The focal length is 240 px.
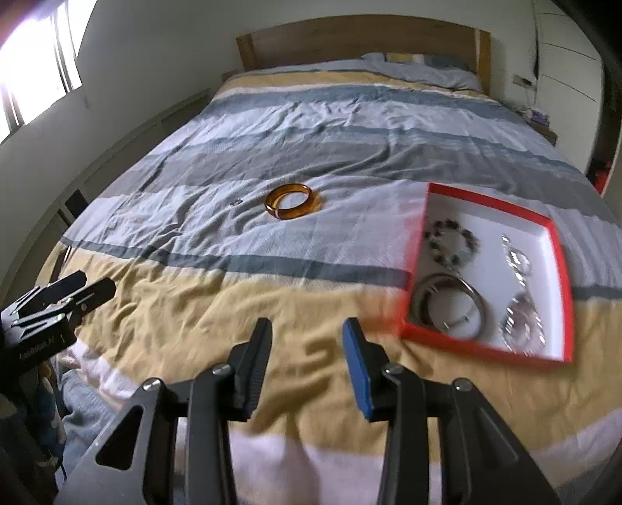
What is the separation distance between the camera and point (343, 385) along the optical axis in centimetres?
18.3

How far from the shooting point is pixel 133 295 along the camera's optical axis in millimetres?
285

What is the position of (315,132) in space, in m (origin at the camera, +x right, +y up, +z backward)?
(0.020, 0.319, -0.528)

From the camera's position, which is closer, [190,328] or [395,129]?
[190,328]

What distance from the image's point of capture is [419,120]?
0.536 metres

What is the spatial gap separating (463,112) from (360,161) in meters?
0.604

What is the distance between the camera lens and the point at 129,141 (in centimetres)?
109.5

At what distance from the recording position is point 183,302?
26.5 cm

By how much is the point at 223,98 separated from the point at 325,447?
152.0 centimetres

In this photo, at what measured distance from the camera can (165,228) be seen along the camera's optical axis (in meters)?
0.366

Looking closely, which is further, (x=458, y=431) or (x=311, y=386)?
(x=311, y=386)

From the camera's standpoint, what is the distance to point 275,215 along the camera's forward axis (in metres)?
0.335

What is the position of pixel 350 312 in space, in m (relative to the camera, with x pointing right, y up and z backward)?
(0.041, -0.048, -0.220)

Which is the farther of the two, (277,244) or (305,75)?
(305,75)

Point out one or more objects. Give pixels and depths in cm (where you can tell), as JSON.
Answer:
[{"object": "nightstand", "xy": [547, 133]}, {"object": "beaded bracelet", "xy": [450, 241]}, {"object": "red-rimmed white tray", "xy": [482, 200], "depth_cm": 25.2}, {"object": "bangle", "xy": [293, 202]}]

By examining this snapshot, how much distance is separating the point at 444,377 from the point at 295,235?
0.235 meters

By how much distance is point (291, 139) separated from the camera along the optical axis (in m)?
0.513
